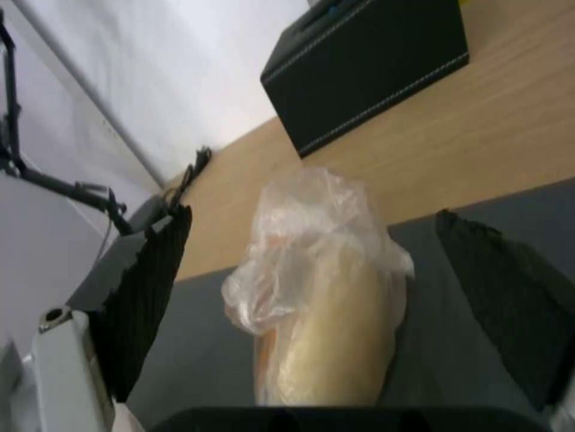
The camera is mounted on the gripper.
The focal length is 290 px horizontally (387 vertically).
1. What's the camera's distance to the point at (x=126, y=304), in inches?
It's about 3.2 in away.
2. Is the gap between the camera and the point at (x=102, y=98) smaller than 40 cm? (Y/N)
N
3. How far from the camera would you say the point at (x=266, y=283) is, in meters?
Roughly 0.151 m from the viewpoint.
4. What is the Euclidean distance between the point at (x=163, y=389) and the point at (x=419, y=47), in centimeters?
Straight line: 35.7 cm.
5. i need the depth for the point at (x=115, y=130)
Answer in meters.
Roughly 0.699 m from the viewpoint.
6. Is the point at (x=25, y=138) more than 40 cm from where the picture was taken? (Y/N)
Y
